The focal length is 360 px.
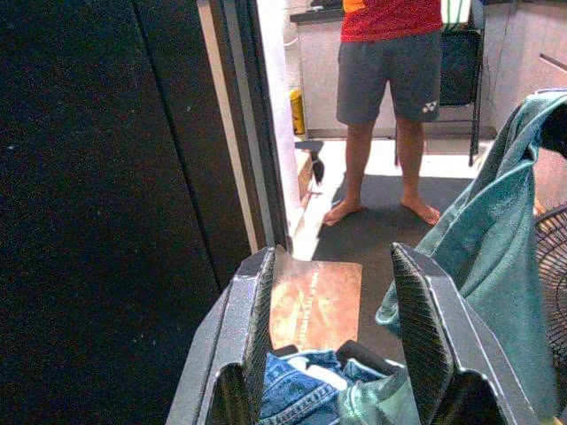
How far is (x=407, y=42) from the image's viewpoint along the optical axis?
117.7 cm

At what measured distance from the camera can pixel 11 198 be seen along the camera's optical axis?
190 millimetres

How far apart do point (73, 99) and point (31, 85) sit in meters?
0.03

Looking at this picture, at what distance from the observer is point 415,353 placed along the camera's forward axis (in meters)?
0.09

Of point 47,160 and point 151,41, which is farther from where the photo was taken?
point 151,41

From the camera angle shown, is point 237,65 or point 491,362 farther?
point 237,65

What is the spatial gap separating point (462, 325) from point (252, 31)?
1.09 metres

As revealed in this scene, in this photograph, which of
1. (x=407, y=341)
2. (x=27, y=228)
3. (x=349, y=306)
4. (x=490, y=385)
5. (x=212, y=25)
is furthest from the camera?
(x=349, y=306)

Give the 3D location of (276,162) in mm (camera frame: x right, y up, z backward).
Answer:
(-31, 168, -1214)

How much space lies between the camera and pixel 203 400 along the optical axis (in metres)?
0.06

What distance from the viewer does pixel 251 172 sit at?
1118 mm

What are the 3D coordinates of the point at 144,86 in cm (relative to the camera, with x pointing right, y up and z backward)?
(-11.7, 10.4, -29.4)

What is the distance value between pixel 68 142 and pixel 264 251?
183 millimetres

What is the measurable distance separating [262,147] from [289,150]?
181 mm

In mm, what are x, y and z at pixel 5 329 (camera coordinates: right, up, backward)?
(-148, -62, -188)

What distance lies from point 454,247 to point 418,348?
12.9 cm

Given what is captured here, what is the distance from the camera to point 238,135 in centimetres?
105.8

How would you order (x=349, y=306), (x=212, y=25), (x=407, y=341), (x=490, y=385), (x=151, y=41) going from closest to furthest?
(x=490, y=385), (x=407, y=341), (x=151, y=41), (x=212, y=25), (x=349, y=306)

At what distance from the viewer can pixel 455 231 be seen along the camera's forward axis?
19.4cm

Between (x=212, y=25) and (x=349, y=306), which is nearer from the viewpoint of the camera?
(x=212, y=25)

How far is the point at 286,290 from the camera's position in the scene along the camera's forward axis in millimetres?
1221

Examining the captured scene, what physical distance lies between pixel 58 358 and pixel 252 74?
3.198 ft

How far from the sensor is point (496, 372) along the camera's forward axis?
2.55 inches
